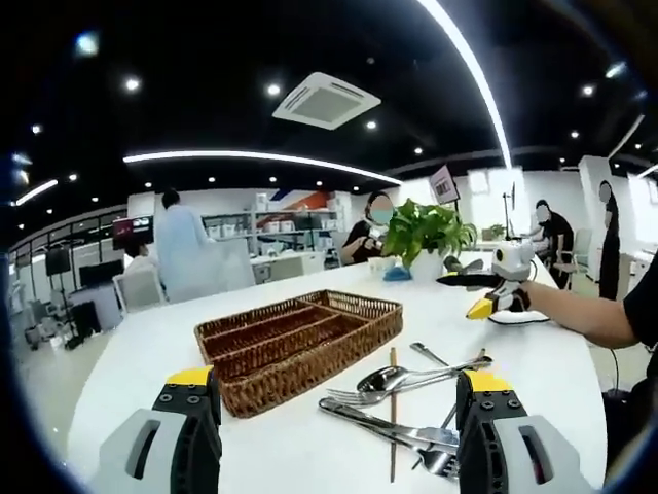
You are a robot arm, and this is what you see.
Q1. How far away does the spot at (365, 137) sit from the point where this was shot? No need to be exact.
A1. ~312 cm

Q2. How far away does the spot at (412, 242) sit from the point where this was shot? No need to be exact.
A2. ~73 cm

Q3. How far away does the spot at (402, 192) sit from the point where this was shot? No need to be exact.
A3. ~515 cm

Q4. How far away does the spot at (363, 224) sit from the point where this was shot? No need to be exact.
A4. ~166 cm

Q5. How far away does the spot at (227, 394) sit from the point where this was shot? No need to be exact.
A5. ~18 cm

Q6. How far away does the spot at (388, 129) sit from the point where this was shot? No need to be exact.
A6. ~284 cm

